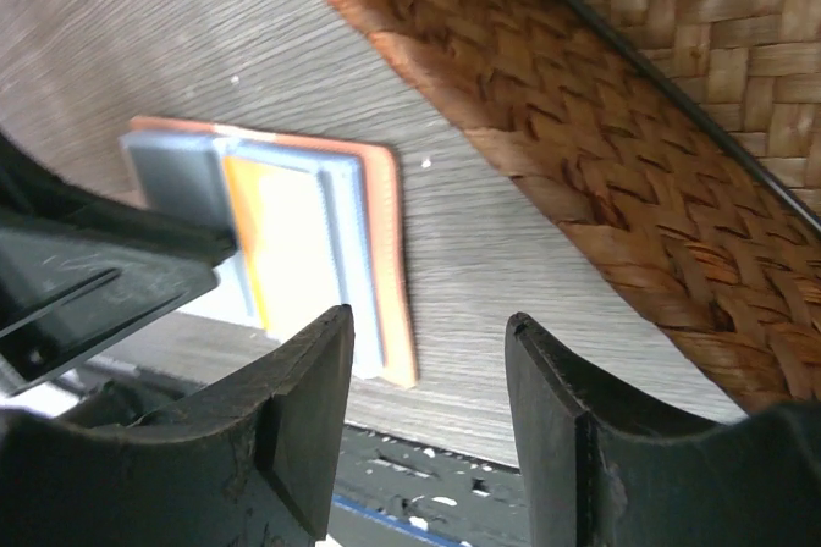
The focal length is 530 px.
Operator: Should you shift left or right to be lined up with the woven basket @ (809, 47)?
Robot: right
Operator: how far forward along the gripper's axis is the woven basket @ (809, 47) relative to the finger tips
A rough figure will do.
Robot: Estimated 0.02 m.
